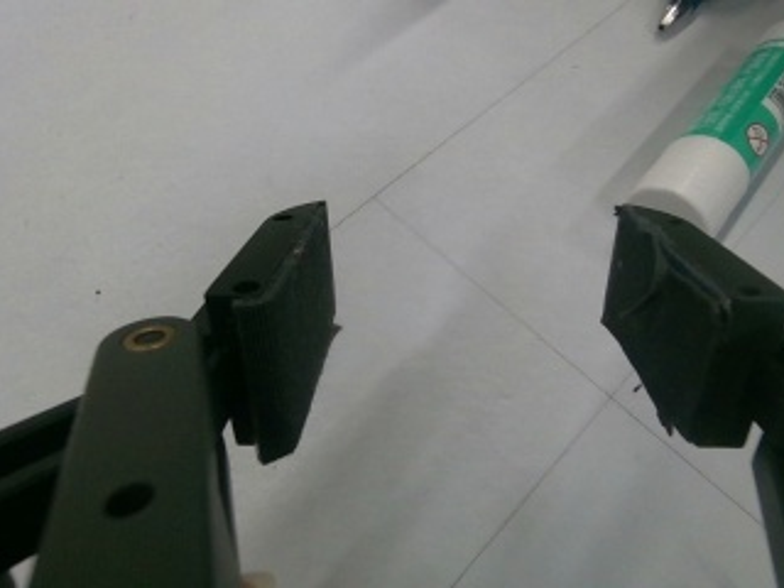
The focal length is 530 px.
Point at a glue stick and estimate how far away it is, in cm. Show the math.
Position in the image: (694, 184)
Opposite edges: (713, 103), (773, 146)
Span in the image = sqrt((773 - 713)^2 + (146 - 103)^2) = 74 px
Physical span ≈ 2.1 cm
Depth = focal length * physical span / span in the image = 530 * 2.1 / 74 = 15.0 cm
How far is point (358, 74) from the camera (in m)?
0.193
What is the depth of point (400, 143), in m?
0.178
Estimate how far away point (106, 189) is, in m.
0.167
